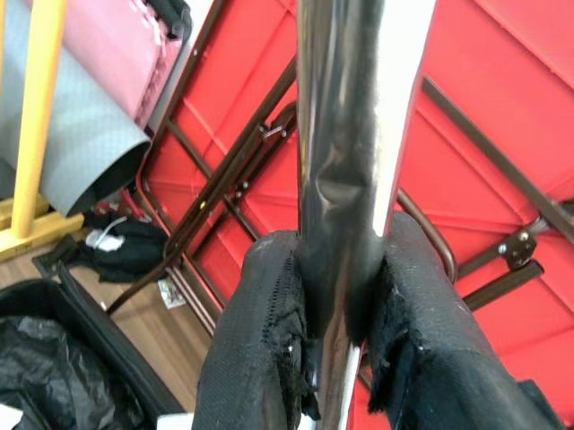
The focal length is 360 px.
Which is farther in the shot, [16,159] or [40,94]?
[16,159]

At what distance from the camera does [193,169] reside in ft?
2.574

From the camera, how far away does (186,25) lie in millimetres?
764

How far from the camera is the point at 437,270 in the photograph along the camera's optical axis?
0.230ft

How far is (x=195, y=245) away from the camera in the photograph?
0.807m

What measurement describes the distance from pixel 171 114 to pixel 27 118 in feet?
0.831

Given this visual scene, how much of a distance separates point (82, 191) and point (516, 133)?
2.477 ft

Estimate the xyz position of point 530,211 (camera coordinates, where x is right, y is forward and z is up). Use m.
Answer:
(0.285, 0.427, -0.002)

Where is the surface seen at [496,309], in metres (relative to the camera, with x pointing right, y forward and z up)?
(0.274, 0.476, -0.130)

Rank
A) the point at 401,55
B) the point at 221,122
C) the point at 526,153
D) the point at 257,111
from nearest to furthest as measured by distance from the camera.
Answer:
1. the point at 401,55
2. the point at 526,153
3. the point at 257,111
4. the point at 221,122

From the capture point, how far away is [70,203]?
758 millimetres

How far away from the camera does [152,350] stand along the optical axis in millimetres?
870

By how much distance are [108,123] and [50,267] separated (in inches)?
15.61

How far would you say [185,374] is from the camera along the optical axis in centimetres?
87.5

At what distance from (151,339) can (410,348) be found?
0.940 metres

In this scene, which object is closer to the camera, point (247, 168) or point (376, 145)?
point (376, 145)

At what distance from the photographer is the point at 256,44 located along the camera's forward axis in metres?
0.607

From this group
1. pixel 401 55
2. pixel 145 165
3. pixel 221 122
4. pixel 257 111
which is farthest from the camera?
pixel 145 165

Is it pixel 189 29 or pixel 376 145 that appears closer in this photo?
pixel 376 145

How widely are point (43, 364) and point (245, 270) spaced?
26.10 inches

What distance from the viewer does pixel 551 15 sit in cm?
37.4

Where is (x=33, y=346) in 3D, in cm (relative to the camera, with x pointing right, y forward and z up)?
(-39.1, 56.1, -21.0)

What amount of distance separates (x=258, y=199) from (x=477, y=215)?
1.219 ft
